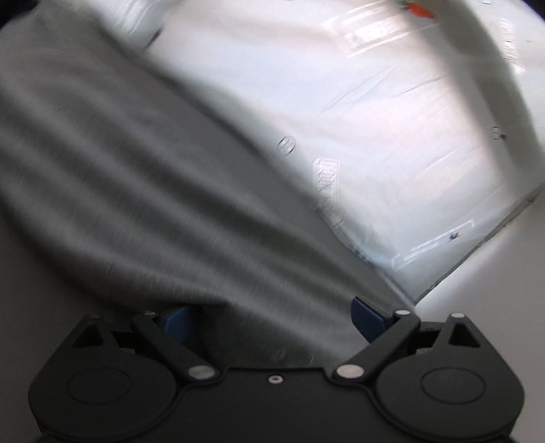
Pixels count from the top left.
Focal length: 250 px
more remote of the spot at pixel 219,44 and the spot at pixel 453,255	The spot at pixel 453,255
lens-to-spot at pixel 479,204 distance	445 mm
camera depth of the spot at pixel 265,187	411 mm
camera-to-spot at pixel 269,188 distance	417 mm
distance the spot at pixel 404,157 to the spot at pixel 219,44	398 mm
